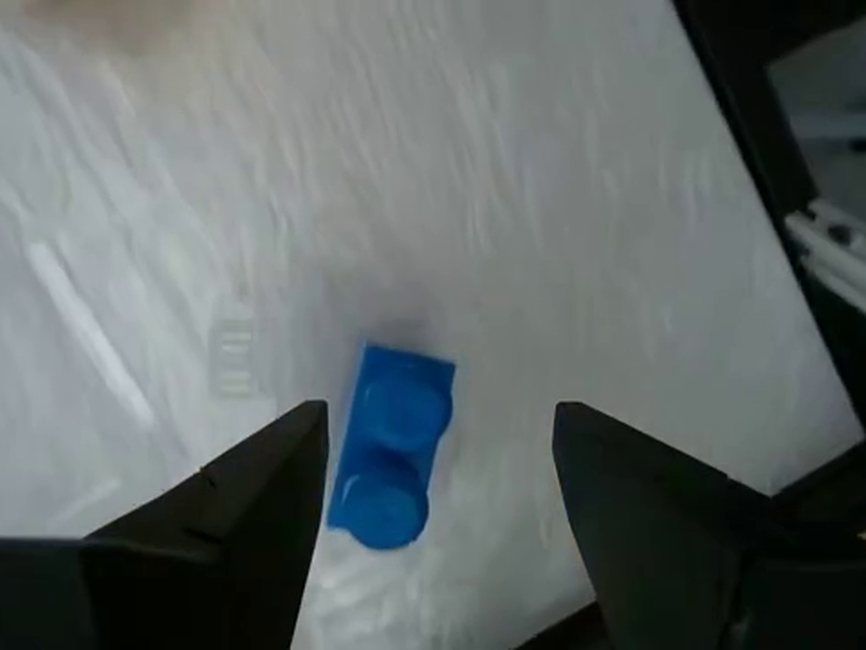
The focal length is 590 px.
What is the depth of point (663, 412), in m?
0.245
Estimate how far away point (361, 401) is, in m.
0.187
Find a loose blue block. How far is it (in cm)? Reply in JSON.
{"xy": [390, 445], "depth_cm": 18.6}
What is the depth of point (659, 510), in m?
0.071
